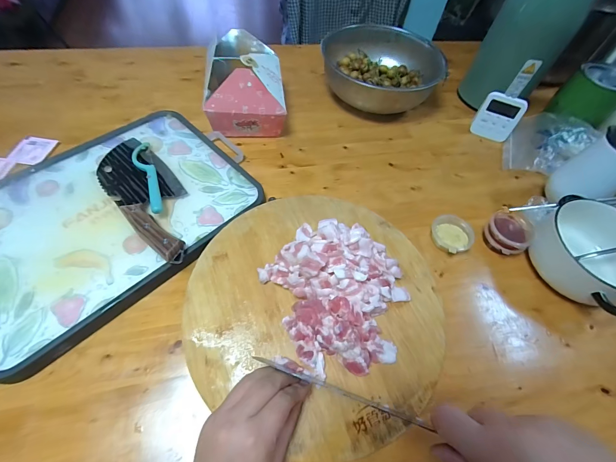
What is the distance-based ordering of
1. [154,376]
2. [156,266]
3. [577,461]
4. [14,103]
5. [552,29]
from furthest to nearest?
[14,103] → [552,29] → [156,266] → [154,376] → [577,461]

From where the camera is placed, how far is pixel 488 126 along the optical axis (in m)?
0.602

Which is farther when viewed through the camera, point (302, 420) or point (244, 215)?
point (244, 215)

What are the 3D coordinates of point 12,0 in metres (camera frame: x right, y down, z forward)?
(-1.635, -1.278, 1.634)

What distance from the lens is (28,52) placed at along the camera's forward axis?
25.42 inches

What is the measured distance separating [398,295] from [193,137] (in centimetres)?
42.7

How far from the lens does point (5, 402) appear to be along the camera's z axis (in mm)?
309

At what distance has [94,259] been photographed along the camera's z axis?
386 millimetres

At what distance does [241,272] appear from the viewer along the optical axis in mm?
385

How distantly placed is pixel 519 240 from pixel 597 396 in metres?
0.208

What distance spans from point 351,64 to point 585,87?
447 millimetres

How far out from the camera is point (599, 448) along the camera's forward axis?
0.620 feet

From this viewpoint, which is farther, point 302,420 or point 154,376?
point 154,376

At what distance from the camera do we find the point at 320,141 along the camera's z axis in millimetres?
569

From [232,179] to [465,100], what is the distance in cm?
55.3

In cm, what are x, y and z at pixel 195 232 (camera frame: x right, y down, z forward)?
(-15.9, 0.2, 41.9)

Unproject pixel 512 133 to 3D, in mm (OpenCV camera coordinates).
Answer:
(416, -198, 601)

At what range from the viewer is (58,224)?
1.355ft

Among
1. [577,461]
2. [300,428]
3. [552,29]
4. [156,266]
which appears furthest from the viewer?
[552,29]

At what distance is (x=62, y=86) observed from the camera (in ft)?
1.952

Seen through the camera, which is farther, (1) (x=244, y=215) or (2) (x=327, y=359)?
(1) (x=244, y=215)

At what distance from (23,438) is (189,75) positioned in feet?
2.135

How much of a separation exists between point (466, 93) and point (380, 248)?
0.507 metres
